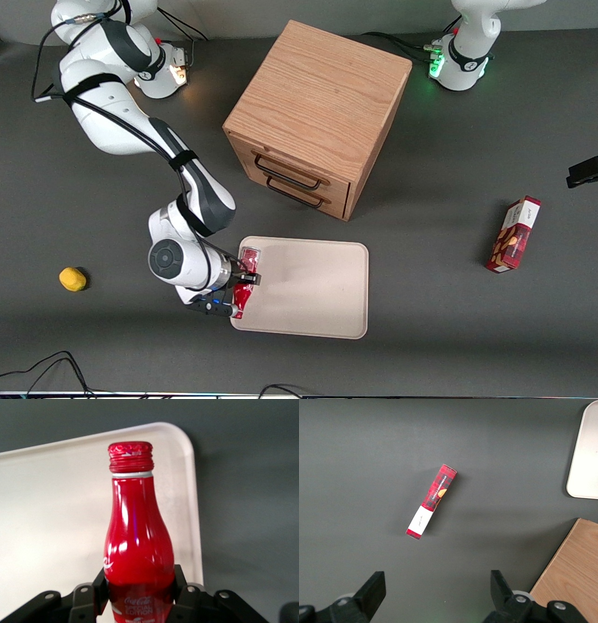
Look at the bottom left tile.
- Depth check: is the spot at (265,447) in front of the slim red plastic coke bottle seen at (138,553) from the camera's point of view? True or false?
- false
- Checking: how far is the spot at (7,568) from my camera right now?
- approximately 27.0 cm
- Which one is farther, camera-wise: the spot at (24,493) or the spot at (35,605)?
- the spot at (24,493)
